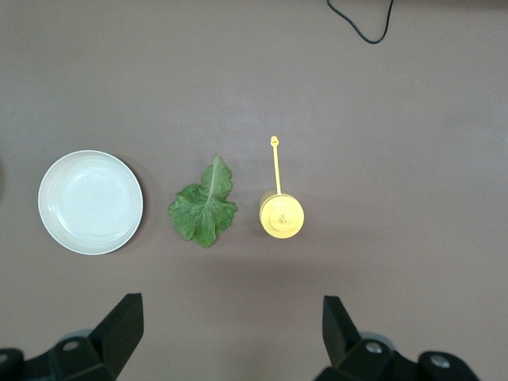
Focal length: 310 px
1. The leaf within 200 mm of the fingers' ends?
No
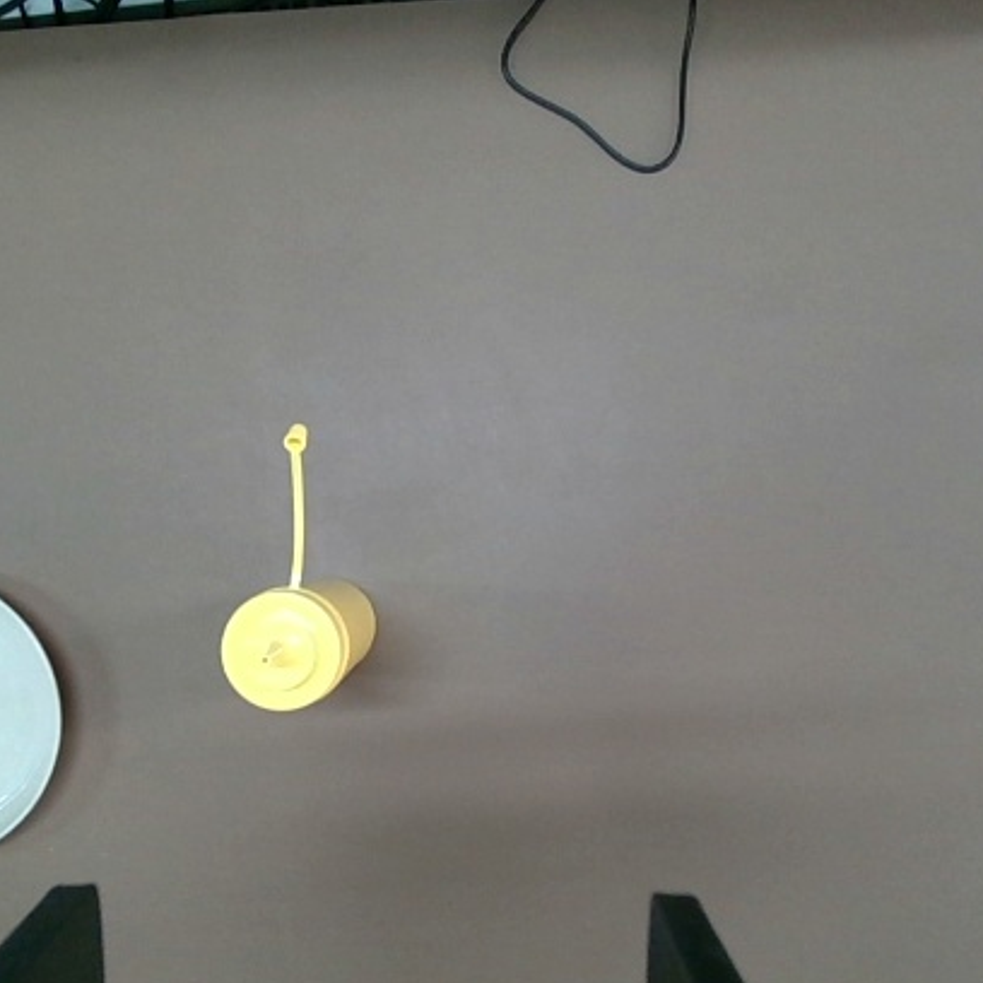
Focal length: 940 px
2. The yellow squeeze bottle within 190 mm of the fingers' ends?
No
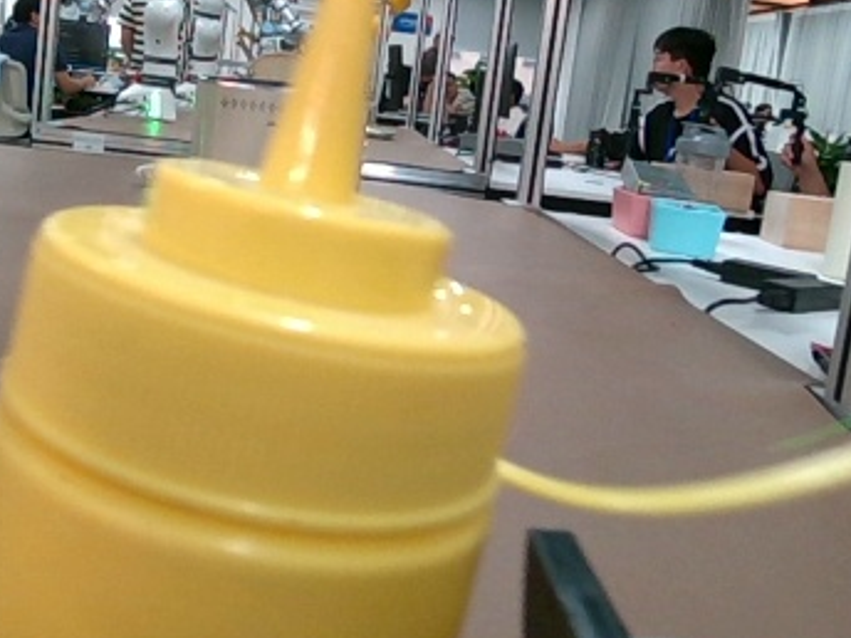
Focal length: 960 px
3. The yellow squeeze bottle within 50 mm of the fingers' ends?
No
